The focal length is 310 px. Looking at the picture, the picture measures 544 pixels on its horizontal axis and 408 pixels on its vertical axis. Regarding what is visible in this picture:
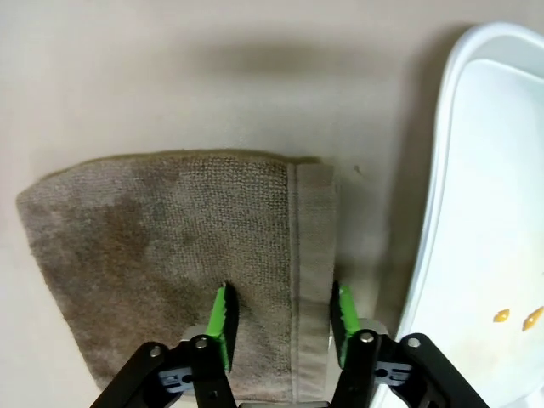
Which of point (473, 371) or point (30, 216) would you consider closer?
point (30, 216)

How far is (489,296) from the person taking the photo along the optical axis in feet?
0.543

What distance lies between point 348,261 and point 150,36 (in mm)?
147

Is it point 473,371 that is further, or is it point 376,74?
point 473,371

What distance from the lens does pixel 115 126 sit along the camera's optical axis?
0.132 meters

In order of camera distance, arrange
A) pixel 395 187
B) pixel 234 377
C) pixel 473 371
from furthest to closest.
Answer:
pixel 473 371
pixel 234 377
pixel 395 187

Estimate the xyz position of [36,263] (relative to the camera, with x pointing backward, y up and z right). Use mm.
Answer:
(-158, -34, -154)

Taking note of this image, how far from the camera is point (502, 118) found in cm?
12.7

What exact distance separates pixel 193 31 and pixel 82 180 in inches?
3.43

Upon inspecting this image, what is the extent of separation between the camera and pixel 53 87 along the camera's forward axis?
0.123 metres

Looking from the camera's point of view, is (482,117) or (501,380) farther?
(501,380)

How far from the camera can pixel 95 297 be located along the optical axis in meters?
0.154

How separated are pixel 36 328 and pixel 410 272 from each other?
0.877ft

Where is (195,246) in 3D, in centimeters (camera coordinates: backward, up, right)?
(-14.3, -1.6, -3.6)

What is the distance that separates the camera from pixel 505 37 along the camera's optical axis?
0.092 meters

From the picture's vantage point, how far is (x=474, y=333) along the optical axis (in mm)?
176

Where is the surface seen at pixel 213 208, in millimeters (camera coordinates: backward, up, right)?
(-135, 1, -26)

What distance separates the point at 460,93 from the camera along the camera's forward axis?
0.123 meters

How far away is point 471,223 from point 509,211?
0.030 m

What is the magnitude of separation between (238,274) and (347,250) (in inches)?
2.20

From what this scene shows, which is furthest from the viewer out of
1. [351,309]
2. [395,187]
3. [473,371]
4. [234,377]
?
[473,371]

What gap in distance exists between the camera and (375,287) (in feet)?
0.532

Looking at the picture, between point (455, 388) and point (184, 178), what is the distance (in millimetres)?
128
